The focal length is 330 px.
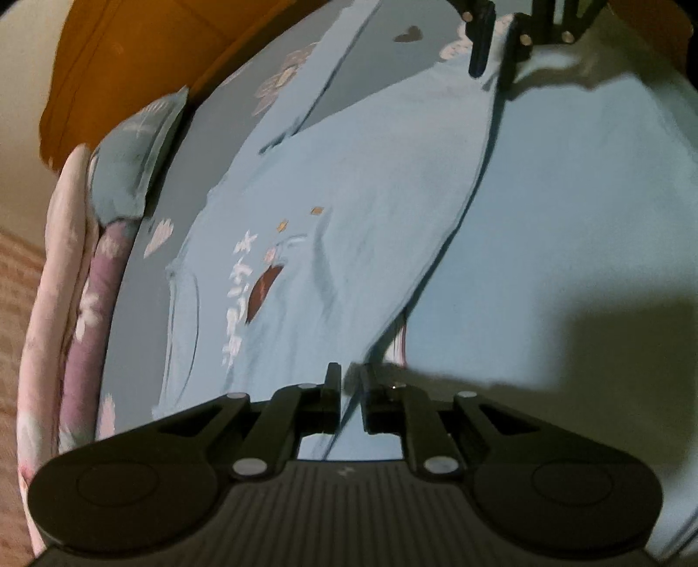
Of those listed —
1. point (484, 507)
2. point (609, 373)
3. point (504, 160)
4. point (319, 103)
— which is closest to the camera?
point (484, 507)

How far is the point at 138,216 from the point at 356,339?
67.4cm

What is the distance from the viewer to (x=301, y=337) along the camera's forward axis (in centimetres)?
20.8

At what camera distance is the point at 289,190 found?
0.910 feet

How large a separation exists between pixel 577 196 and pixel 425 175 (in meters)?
0.094

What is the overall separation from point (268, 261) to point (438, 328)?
15.9cm

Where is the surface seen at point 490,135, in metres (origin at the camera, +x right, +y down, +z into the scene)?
(0.089, -0.097, 0.168)

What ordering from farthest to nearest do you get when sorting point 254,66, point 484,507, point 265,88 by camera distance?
point 254,66 > point 265,88 > point 484,507

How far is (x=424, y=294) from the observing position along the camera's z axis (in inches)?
6.52

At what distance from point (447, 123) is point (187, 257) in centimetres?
33.3

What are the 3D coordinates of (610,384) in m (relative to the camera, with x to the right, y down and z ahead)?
(0.107, 0.036, 0.096)

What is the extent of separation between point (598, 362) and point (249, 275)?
25.9 centimetres

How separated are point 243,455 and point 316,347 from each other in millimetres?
136

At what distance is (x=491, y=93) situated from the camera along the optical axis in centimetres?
17.2

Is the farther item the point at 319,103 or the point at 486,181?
the point at 319,103

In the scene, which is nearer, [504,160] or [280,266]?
[504,160]

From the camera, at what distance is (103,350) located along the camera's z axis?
1.924ft

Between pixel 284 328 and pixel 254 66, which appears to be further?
pixel 254 66

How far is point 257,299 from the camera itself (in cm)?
25.5

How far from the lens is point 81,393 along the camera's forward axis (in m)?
0.521

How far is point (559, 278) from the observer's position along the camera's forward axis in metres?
0.124

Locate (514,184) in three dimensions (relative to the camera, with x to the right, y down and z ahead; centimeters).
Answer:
(9.1, -5.9, 15.0)

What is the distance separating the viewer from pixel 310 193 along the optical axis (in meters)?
0.257
